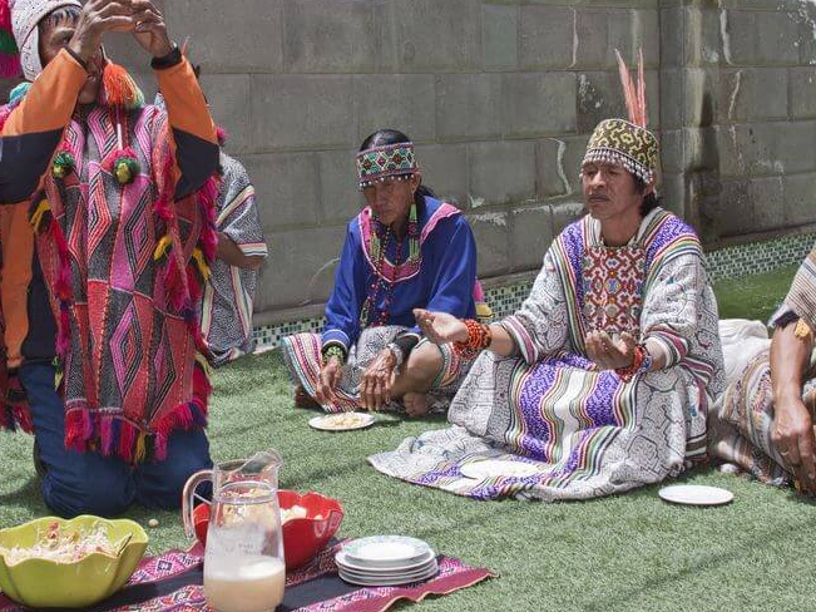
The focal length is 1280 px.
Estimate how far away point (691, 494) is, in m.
3.893
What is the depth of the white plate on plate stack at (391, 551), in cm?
325.2
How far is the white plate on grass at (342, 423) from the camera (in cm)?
495.3
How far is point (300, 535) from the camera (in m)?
3.287
